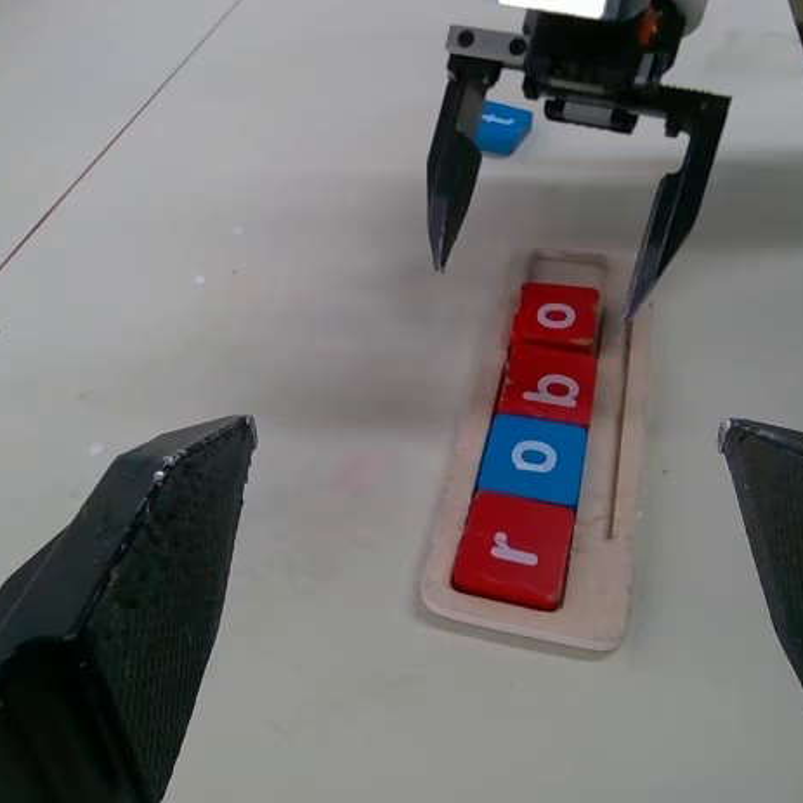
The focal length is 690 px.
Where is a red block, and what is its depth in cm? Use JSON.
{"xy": [514, 552], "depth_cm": 19.7}
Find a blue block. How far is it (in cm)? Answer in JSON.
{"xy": [533, 460], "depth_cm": 21.7}
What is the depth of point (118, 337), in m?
0.266
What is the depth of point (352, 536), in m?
0.209
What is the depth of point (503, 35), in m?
0.227
